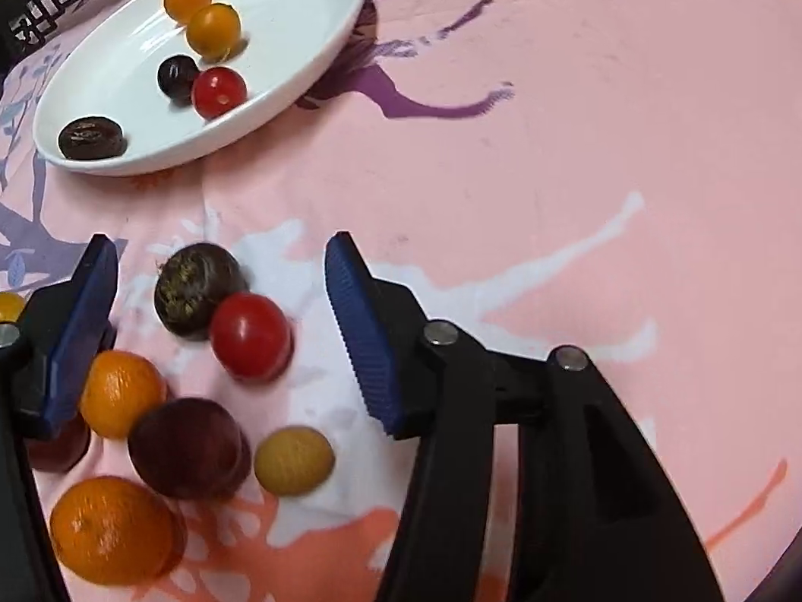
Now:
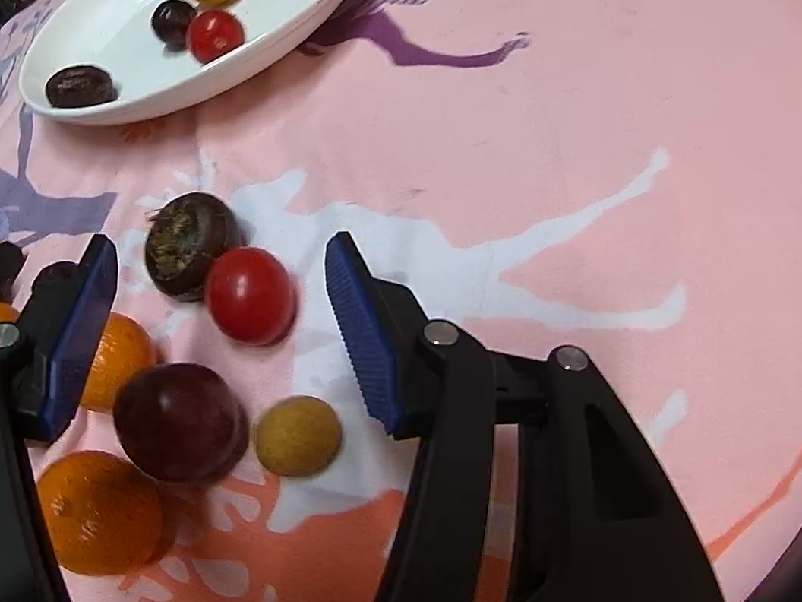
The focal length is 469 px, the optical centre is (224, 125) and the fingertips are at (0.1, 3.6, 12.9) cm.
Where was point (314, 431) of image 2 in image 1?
[308, 457]
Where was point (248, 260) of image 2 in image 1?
[249, 304]
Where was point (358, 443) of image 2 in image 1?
[348, 467]
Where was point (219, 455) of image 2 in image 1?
[223, 478]
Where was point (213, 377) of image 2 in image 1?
[218, 409]
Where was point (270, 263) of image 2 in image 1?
[269, 306]
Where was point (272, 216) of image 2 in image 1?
[271, 263]
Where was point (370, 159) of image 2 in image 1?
[361, 208]
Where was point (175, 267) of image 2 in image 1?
[183, 311]
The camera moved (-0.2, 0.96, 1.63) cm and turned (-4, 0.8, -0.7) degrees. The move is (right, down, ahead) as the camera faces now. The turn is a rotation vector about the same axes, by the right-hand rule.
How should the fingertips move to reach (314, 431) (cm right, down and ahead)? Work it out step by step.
Match in image 1: (308, 457)
Lens distortion: too large to triangulate
Estimated depth: about 10.4 cm
Right of the camera: about 2.4 cm
Down from the camera: about 8.2 cm
From the fingertips = (right, down, depth) - fingertips = (2.4, 8.2, 10.4) - (0.1, 3.6, 12.9) = (2.3, 4.6, -2.5) cm
Between the fingers? no
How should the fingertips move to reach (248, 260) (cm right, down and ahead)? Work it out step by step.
Match in image 1: (249, 304)
Lens distortion: small
Corrected for the turn = (249, 304) rotated by (4, -0.8, 0.7) degrees = (240, 268)
Shift in x = 240 - 248 = -8 px, too small to triangulate
Estimated depth: about 14.5 cm
Right of the camera = (x - centre x) * depth / focal length = (248 - 224) * 14.5 / 469 = 0.7 cm
Down from the camera = (y - centre y) * depth / focal length = (260 - 125) * 14.5 / 469 = 4.2 cm
From the fingertips = (right, down, depth) - fingertips = (0.7, 4.2, 14.5) - (0.1, 3.6, 12.9) = (0.6, 0.6, 1.6) cm
Between the fingers? maybe
